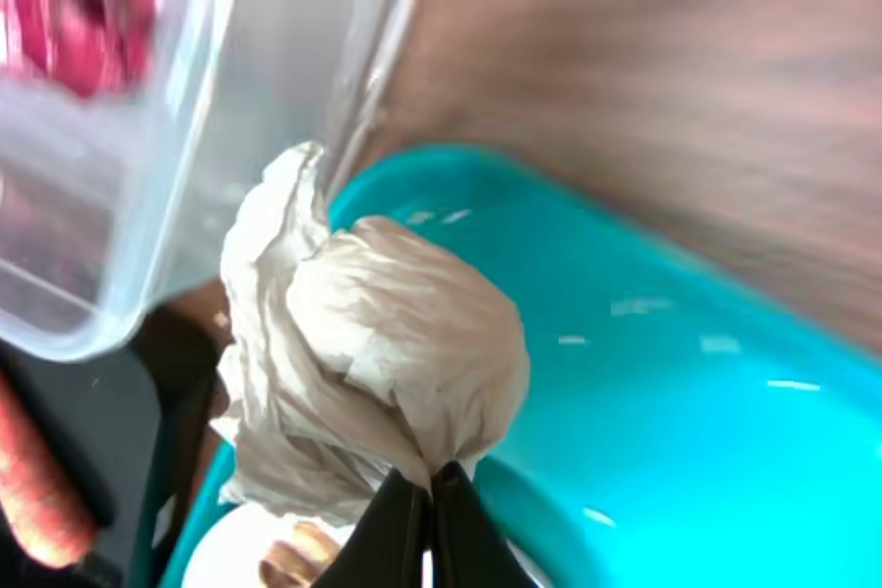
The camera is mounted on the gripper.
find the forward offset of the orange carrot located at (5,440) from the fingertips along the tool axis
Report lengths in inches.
Roughly 4.7 inches
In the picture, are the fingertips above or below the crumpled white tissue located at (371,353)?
Below
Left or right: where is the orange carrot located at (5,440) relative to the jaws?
Left
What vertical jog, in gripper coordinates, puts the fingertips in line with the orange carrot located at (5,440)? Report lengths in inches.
3.8 inches down
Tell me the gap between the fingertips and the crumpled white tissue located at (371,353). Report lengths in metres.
Roughly 0.025 metres
